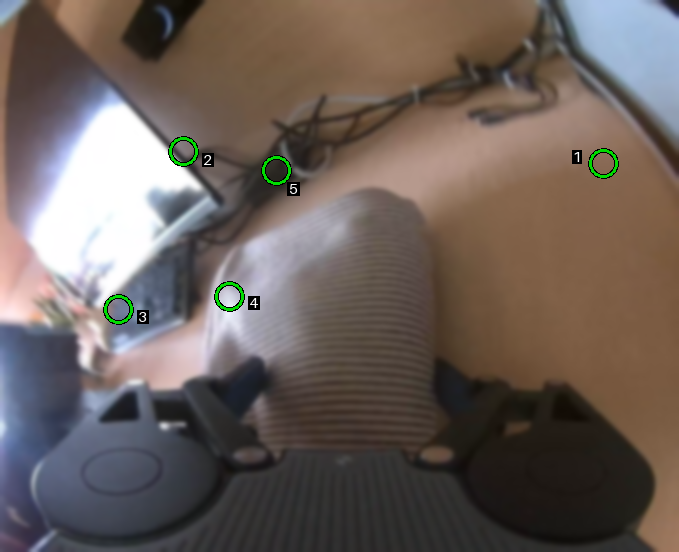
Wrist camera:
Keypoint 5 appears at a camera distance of 0.402 metres.
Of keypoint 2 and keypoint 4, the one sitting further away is keypoint 2.
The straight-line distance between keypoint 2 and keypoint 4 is 0.400 metres.
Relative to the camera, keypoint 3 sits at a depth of 0.536 metres.
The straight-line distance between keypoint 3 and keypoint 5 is 0.452 metres.
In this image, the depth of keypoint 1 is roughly 0.152 metres.
